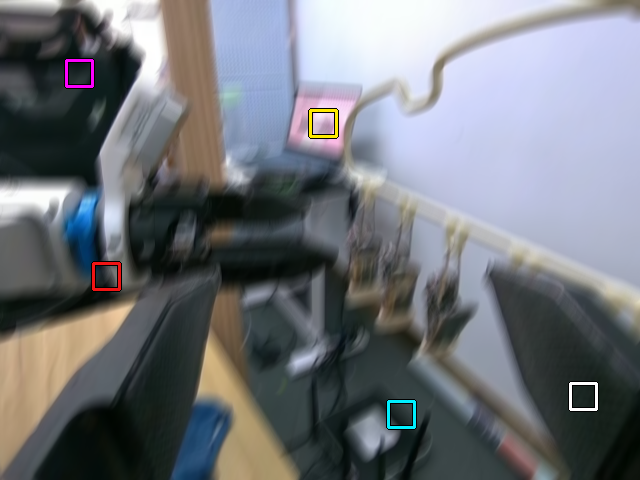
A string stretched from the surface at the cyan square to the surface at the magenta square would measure 1220 mm.
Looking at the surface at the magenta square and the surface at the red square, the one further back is the surface at the magenta square.
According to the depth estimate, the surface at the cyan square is 1050 mm from the camera.
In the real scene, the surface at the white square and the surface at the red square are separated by 222 mm, point to point.
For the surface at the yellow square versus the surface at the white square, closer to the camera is the surface at the white square.
